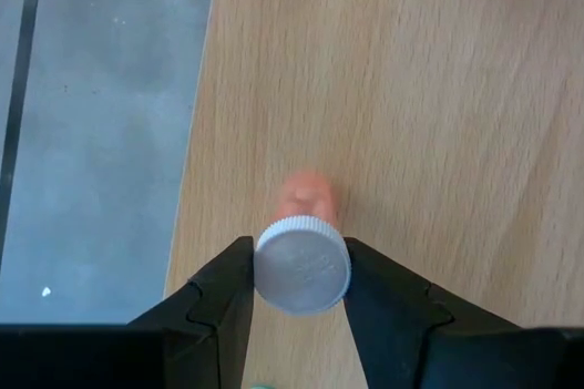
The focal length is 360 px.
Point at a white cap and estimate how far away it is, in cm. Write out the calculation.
Position in the image: (301, 255)
Endpoints: (302, 216), (302, 314)
Span in pixels = 314 - 216 = 98 px
Actual span: about 2.6 cm
Distance from the camera = focal length * actual span / span in pixels = 360 * 2.6 / 98 = 9.6 cm
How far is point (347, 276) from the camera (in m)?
0.092
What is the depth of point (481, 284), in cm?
13.5
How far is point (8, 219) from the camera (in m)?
1.204
